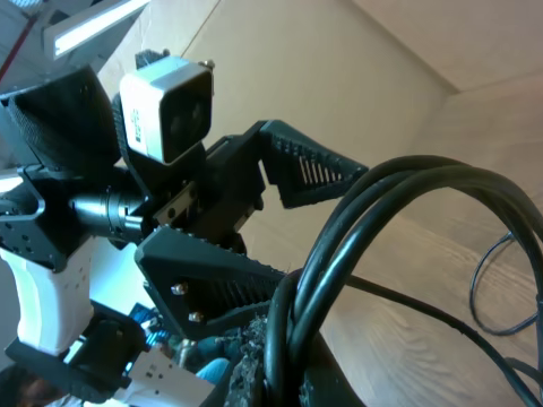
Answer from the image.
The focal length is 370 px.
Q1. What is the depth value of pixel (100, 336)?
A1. Roughly 18.0 in.

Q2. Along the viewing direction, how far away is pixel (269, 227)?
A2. Roughly 42.1 in.

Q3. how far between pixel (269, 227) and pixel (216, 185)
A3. Roughly 33.4 in.

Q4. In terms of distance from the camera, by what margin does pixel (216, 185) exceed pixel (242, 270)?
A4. Roughly 2.6 in.

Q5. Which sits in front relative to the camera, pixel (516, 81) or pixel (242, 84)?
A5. Pixel (516, 81).

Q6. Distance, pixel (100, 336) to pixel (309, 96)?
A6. Roughly 31.3 in.

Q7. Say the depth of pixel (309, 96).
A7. Roughly 40.3 in.

